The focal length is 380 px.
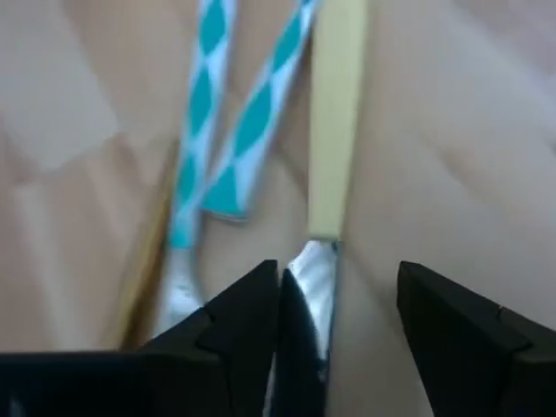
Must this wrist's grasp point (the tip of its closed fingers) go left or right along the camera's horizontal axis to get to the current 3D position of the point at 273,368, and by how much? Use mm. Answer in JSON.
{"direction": "left", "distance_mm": 19}

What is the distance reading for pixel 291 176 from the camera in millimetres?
96

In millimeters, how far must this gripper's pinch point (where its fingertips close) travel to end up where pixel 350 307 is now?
26

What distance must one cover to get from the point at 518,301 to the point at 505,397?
0.090 feet

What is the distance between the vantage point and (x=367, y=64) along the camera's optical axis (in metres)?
0.106

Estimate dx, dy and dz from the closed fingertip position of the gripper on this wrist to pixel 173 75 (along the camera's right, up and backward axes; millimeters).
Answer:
(-49, 60, -7)

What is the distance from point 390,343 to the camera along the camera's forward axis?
0.255 feet

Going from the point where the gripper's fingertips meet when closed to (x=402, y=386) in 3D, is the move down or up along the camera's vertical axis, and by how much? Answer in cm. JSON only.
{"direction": "down", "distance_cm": 1.8}

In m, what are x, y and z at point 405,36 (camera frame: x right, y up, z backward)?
(0.037, 0.050, -0.106)

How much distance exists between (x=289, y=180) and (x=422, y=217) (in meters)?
0.034

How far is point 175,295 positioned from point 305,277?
32 millimetres

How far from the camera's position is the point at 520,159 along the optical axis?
8.6 centimetres

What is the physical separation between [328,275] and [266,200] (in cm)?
2.5

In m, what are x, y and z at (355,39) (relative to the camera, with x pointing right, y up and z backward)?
(0.023, 0.049, -0.108)

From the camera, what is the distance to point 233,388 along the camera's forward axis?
0.061m

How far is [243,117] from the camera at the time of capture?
10.4cm

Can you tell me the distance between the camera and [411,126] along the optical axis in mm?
94

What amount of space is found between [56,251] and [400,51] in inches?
4.25

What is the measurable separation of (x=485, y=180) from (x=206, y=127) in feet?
0.239

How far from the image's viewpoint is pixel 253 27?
118 millimetres

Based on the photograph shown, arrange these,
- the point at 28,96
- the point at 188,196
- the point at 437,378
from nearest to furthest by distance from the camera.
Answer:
the point at 437,378 < the point at 188,196 < the point at 28,96

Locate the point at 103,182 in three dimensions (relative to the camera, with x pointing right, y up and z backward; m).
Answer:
(-0.047, 0.007, -0.106)

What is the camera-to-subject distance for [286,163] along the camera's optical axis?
0.324 ft

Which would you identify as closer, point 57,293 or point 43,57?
point 57,293

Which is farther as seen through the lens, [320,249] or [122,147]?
[122,147]

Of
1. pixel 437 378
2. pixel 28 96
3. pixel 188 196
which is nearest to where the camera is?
pixel 437 378
